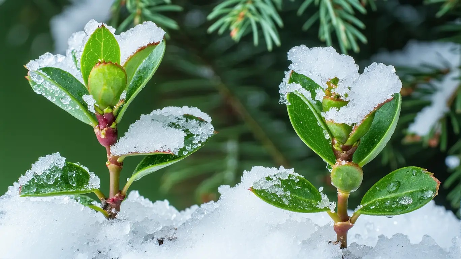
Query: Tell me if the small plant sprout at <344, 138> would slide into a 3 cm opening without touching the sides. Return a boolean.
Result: False
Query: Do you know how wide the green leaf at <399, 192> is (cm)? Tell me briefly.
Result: About 1.5 cm.
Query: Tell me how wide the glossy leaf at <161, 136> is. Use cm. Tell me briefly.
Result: It's about 1.6 cm across.
